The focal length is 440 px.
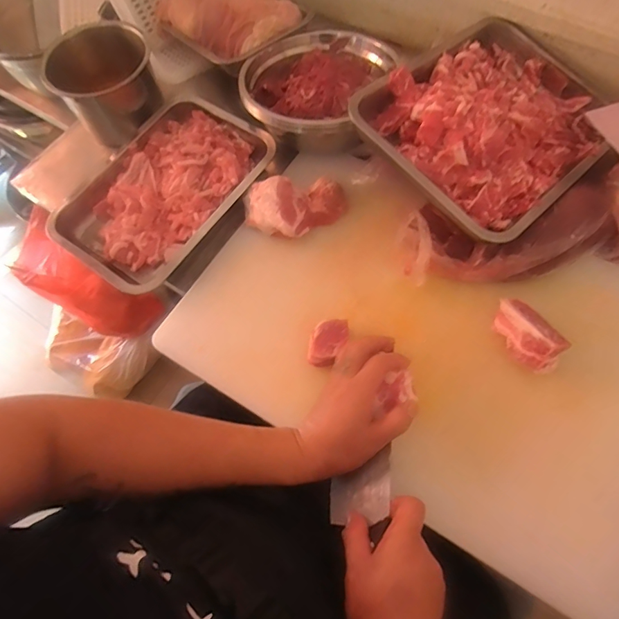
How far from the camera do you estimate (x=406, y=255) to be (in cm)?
54.5

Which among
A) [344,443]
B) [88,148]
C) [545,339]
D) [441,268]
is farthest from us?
[88,148]

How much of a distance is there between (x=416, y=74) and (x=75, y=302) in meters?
0.971

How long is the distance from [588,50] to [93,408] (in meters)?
0.795

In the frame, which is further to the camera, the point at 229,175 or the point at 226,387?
the point at 229,175

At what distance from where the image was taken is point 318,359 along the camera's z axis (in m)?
0.512

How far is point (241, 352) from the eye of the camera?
21.12 inches

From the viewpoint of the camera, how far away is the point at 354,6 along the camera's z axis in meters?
0.799

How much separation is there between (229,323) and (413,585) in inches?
13.21

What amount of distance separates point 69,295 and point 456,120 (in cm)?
100.7

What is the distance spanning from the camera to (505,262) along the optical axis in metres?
0.541

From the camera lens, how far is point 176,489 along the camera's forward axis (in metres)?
0.380

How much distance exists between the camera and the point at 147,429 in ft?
1.231

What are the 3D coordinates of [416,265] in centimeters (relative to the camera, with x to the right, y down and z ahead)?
(13.3, -5.5, 54.6)

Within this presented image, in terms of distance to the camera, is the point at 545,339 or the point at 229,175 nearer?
the point at 545,339

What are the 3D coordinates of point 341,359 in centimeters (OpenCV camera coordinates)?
(3.5, 5.5, 48.4)

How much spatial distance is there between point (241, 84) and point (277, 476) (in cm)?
53.5

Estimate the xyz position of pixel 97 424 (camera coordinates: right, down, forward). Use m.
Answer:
(-0.170, 0.092, 0.350)

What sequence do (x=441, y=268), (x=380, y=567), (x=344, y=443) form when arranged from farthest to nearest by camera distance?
(x=441, y=268), (x=344, y=443), (x=380, y=567)

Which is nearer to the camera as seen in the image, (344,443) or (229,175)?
(344,443)

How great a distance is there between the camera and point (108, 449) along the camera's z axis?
1.144 ft

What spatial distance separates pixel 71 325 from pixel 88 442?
1036 mm

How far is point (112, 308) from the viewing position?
3.813ft
